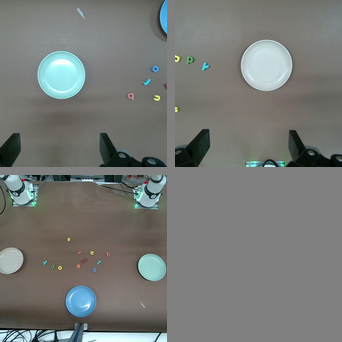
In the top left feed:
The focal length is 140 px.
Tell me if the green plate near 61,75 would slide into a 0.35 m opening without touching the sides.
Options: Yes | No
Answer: Yes
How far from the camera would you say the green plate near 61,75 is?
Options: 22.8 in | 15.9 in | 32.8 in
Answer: 22.8 in
